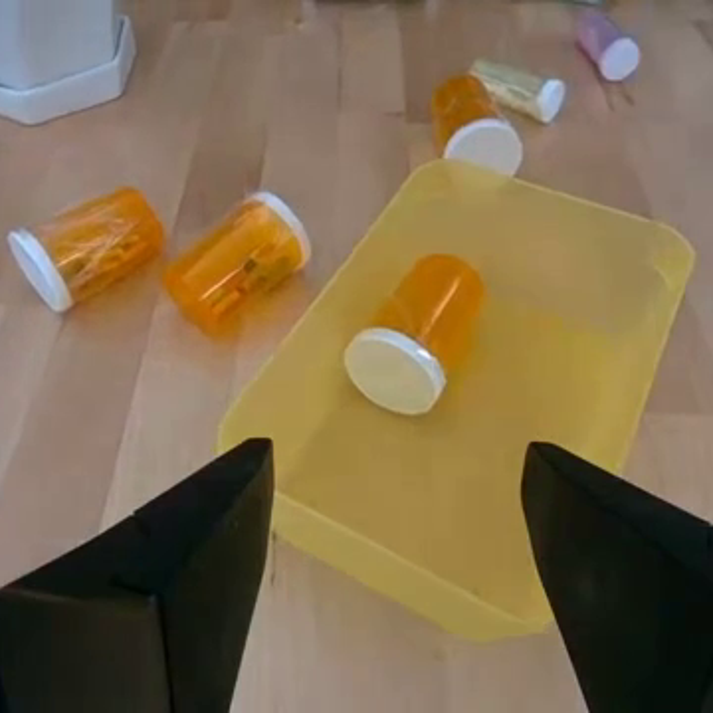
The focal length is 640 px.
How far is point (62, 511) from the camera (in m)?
0.27
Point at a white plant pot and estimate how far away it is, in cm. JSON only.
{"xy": [40, 50], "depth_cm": 41.7}
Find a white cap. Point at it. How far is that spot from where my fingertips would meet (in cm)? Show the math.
Where the fingertips would meet: pixel (402, 476), depth: about 11.0 cm
White cap: pixel (397, 373), depth: about 27.9 cm
Ahead = object depth - fingertip depth = 27.9 - 11.0 = 16.9 cm
Right of the fingertips: about 1.4 cm
Down from the fingertips: about -1.5 cm
Distance = sqrt(ahead^2 + right^2 + down^2) = sqrt(16.9^2 + 1.4^2 + (-1.5)^2) = 17.0 cm
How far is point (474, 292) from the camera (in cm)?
30.4
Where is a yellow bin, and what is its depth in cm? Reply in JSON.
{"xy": [397, 484], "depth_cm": 27.8}
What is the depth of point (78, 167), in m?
0.42
